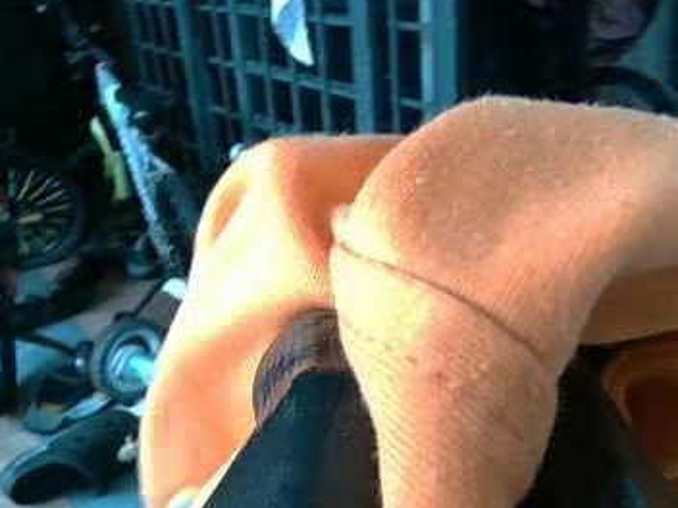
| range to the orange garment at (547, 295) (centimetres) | 6 |
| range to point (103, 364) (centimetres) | 148 |
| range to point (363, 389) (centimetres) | 6 |
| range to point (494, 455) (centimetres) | 6 |
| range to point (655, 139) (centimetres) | 7 |
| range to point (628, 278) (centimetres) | 7 |
